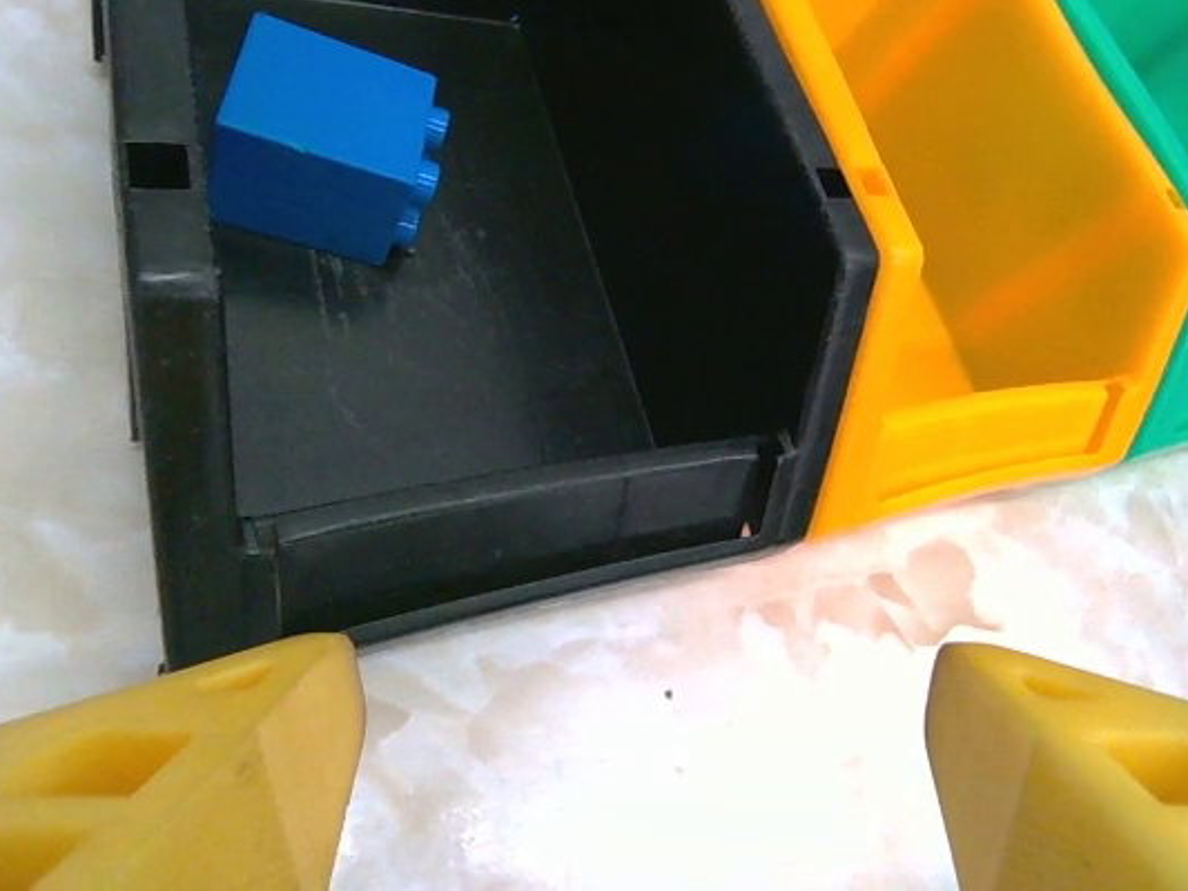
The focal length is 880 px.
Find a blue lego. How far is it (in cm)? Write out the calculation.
Location: (333, 128)
Edge pixels: (219, 109), (435, 187)
Size in pixels = sqrt((435 - 219)^2 + (187 - 109)^2) = 230 px
True size: about 4.3 cm
Depth = focal length * true size / size in pixels = 880 * 4.3 / 230 = 16.5 cm
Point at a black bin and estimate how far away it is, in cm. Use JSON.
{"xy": [580, 395], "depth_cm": 21.0}
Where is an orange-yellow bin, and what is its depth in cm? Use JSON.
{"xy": [1042, 246], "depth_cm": 25.4}
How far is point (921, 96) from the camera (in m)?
0.285
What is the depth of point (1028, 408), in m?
0.217
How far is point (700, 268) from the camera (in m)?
0.192
